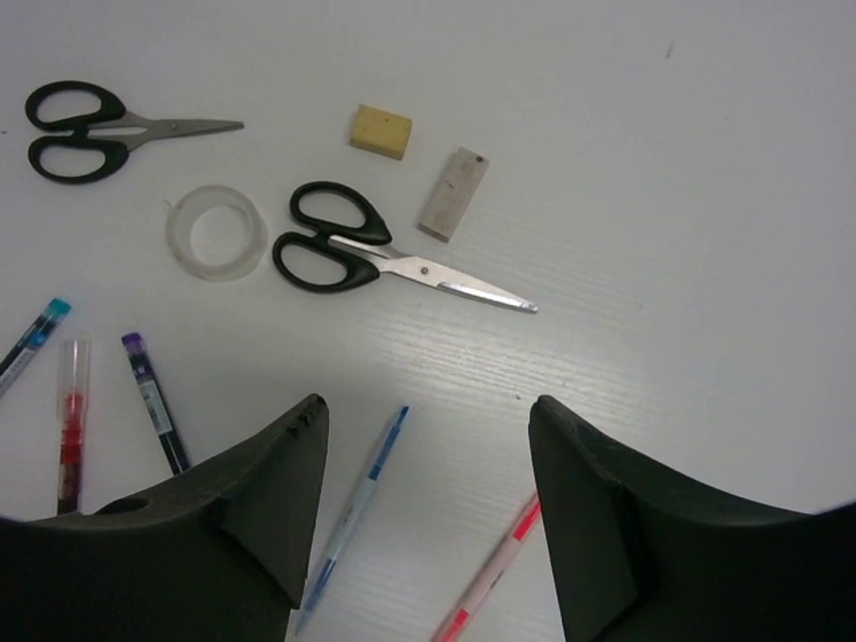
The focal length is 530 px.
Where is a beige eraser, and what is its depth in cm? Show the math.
Location: (381, 133)
Edges: (353, 124), (407, 140)
Span in pixels = √((407 − 353)² + (140 − 124)²) = 56 px
True span ≈ 3.2 cm
Distance = focal length × true span / span in pixels = 530 × 3.2 / 56 = 30.3 cm
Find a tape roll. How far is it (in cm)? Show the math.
Location: (209, 197)
Edges: (181, 199), (252, 270)
Span in pixels = √((252 − 181)² + (270 − 199)²) = 100 px
True span ≈ 5.2 cm
Distance = focal length × true span / span in pixels = 530 × 5.2 / 100 = 27.6 cm
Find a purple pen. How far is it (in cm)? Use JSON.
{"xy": [135, 347], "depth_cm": 28.6}
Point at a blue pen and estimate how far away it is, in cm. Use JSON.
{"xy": [364, 491], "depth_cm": 29.4}
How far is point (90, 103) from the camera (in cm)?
29.9
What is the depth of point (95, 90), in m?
0.297
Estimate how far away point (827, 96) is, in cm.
35.0
